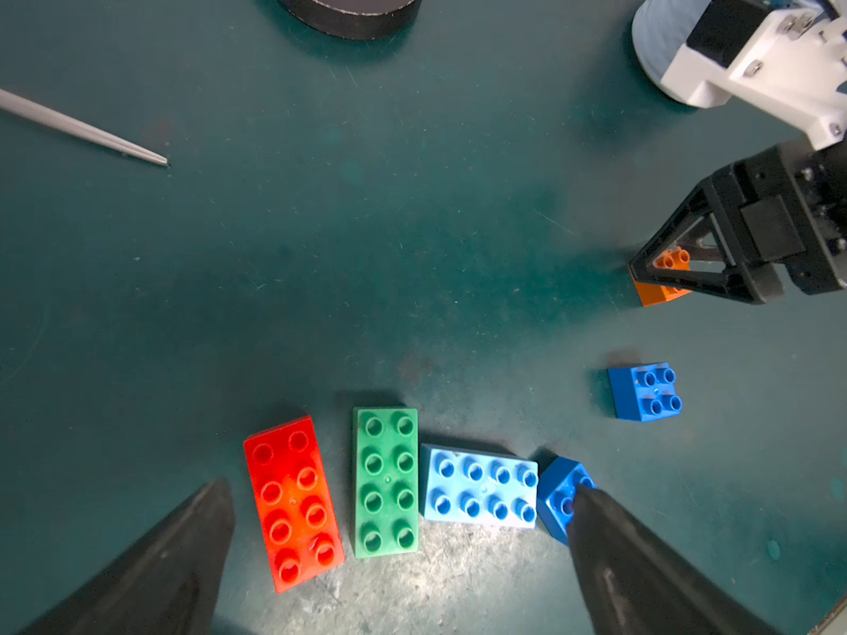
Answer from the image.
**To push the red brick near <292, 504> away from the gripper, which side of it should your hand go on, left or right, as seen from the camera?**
right

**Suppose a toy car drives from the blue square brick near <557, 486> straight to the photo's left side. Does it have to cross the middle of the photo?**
yes

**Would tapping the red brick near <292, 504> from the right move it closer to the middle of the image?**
no

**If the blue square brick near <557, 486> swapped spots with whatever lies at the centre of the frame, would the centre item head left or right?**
right

